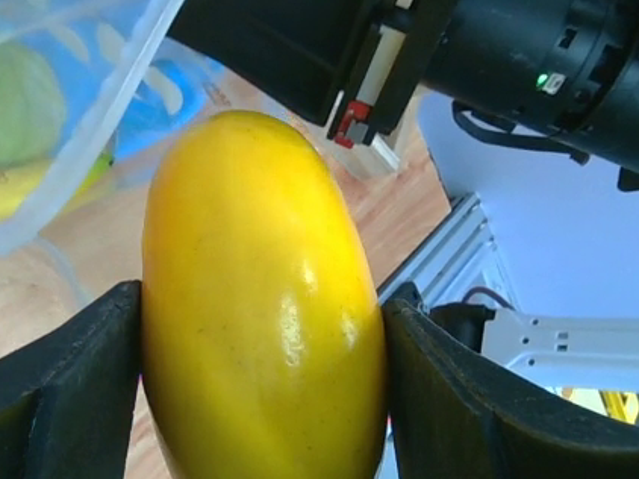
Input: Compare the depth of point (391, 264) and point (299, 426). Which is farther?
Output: My answer is point (391, 264).
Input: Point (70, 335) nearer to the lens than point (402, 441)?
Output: Yep.
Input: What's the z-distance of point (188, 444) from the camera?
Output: It's 11.5 centimeters away.
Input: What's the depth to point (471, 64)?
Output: 20.1 centimeters from the camera.
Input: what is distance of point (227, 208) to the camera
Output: Roughly 12.5 centimeters.
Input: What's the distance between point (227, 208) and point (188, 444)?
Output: Looks like 4.8 centimeters.
